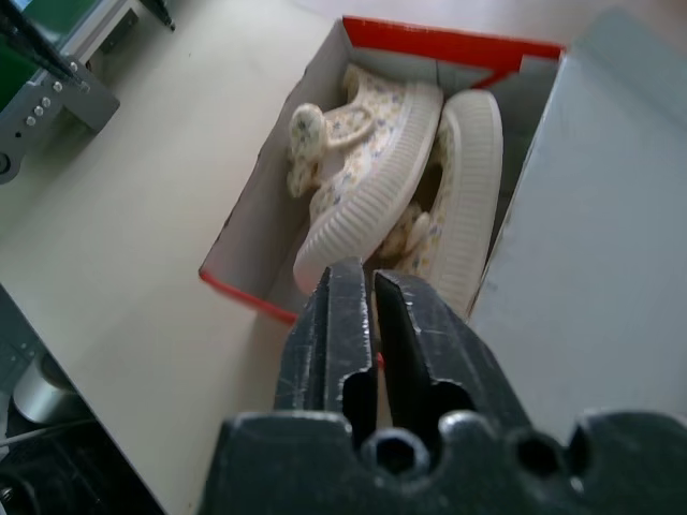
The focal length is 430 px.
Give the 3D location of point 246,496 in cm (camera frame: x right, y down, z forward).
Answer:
(-1.1, 2.8, 4.9)

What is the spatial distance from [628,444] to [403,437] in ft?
0.096

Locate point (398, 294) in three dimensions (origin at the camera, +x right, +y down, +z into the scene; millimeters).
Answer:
(11, 7, 81)

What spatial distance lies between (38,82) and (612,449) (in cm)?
43.5

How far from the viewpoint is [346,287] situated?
3.21 inches

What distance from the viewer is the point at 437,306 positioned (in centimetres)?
7.7

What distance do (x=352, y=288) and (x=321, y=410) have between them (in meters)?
0.025

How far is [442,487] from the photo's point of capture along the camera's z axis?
0.051m

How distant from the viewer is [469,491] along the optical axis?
0.166 feet

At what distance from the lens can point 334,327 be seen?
2.79 inches

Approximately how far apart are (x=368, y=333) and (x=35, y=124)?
399mm

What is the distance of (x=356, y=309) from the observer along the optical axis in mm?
75

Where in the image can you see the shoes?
(377, 182)

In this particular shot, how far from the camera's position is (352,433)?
0.210 ft

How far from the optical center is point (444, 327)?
0.235 feet
